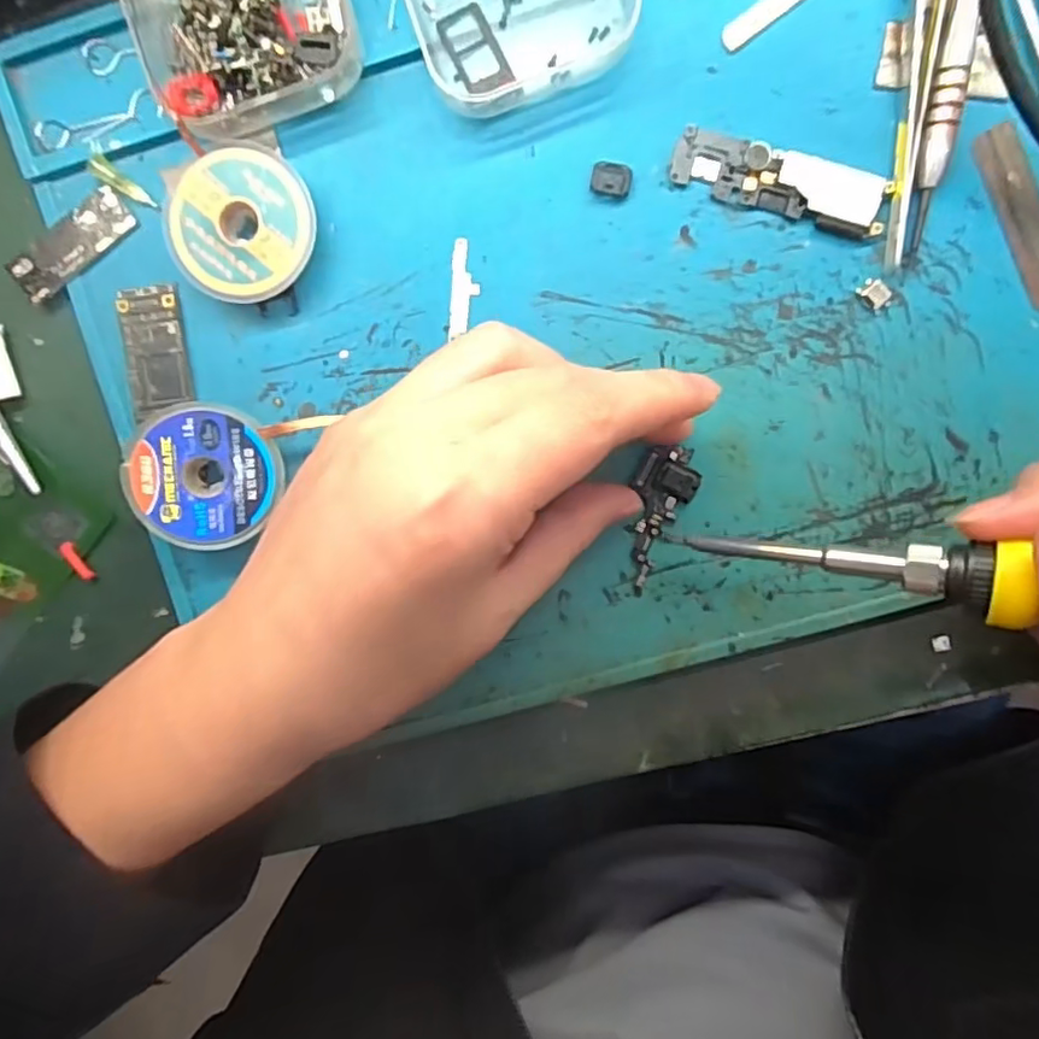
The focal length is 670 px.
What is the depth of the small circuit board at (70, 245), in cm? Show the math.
Edge pixels: (20, 288), (124, 201)
Physical size ≈ 4.4 cm
Apparent size = √((124 - 20)² + (288 - 201)²) = 136 px
Distance = focal length × physical size / apparent size = 670 × 4.4 / 136 = 21.7 cm
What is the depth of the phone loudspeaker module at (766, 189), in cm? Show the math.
Edge pixels: (671, 155), (881, 210)
Physical size ≈ 6.6 cm
Apparent size = √((881 - 671)² + (210 - 155)²) = 217 px
Distance = focal length × physical size / apparent size = 670 × 6.6 / 217 = 20.4 cm
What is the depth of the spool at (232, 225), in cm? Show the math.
Edge pixels: (241, 145), (241, 305)
Physical size ≈ 5.0 cm
Apparent size = 305 - 145 = 160 px
Distance = focal length × physical size / apparent size = 670 × 5.0 / 160 = 20.9 cm
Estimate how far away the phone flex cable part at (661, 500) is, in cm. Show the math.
Edge pixels: (698, 471), (633, 592)
Physical size ≈ 4.5 cm
Apparent size = √((698 - 633)² + (592 - 471)²) = 137 px
Distance = focal length × physical size / apparent size = 670 × 4.5 / 137 = 22.0 cm
